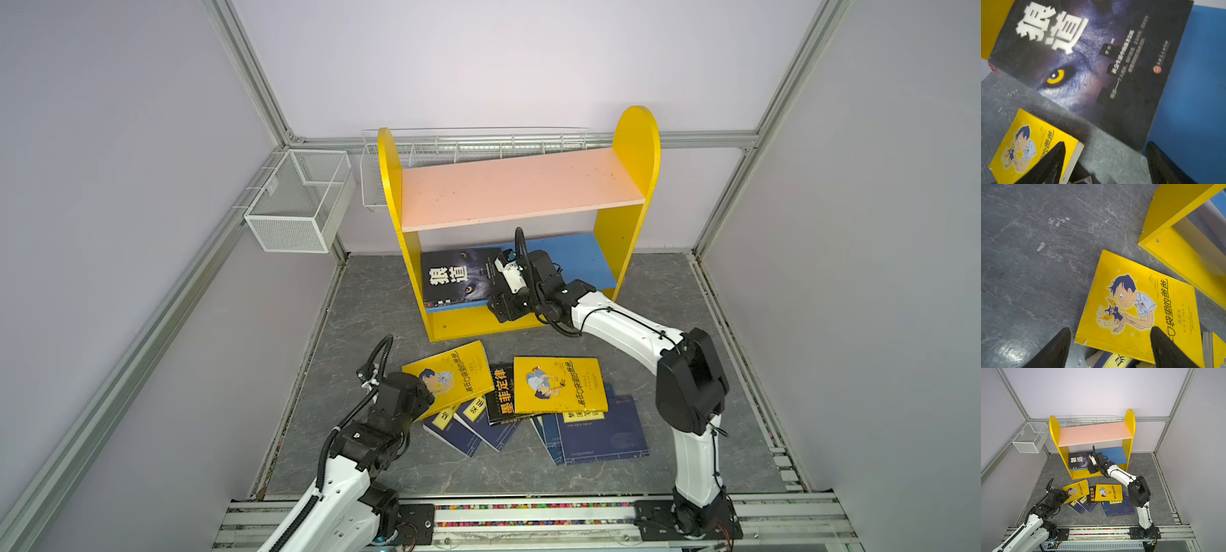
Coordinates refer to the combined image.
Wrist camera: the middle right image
depth of the yellow cartoon cover at x=1142, y=311
Looks like 17.8 cm.

How far away does the surface at x=1003, y=262 sit from the point where this was shot?
Somewhere near 15.1 cm.

Can you tell me whether the surface at x=1176, y=282 or the surface at x=1079, y=325 is closer to the camera?
The nearer one is the surface at x=1079, y=325.

Which of the surface at x=988, y=265 and the surface at x=1200, y=230 is at the front, depth-wise?
The surface at x=988, y=265, it seems.

Depth to the surface at x=1068, y=250, please.
It's about 18.6 cm away.

How far does the surface at x=1023, y=290 lie from the point of view of this shot?
Roughly 15.3 cm.

